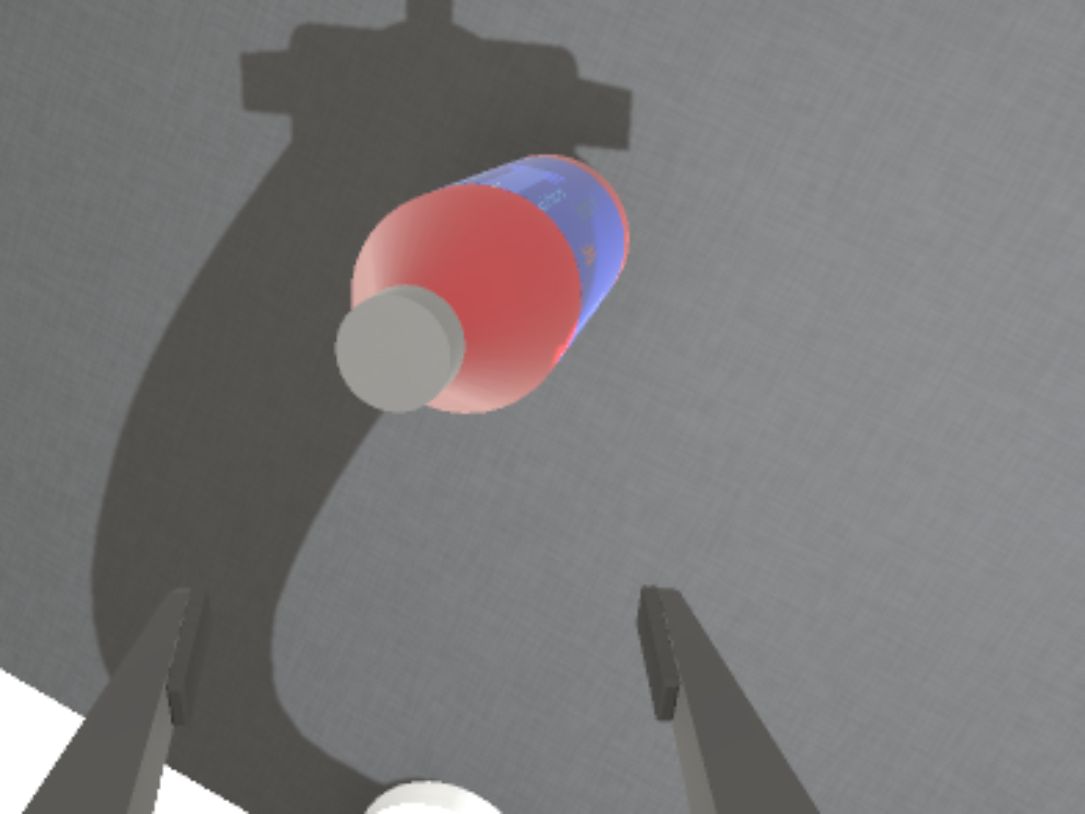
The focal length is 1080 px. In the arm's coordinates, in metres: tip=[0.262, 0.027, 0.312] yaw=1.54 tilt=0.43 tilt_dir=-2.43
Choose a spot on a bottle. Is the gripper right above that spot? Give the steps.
Bottle: pixel (481, 285)
Spot straight below the gripper: (651, 254)
Error right in the picture ≈ -0.029 m
Error up in the picture ≈ 0.017 m, ignoring height (the point only appears below the landing spot because of the viewpoint)
Picture right, in the arm's axes = (cos(yaw), sin(yaw)) = (cos(1.54), sin(1.54)) = (0.031, 1.000)
Picture up, in the arm's axes = (-sin(yaw), cos(yaw)) = (-1.000, 0.031)
Move = error right × picture right + error up × picture up = -0.029 × (0.031, 1.000) + 0.017 × (-1.000, 0.031) = (-0.018, -0.028) m
Goal = tip + move = (0.262, 0.027) + (-0.018, -0.028) = (0.244, -0.001) m
Length of the move = √((-0.018)² + (-0.028)²) = 0.033 m
Lined up (within 0.02 m)? 0.033 ≥ 0.02, so no
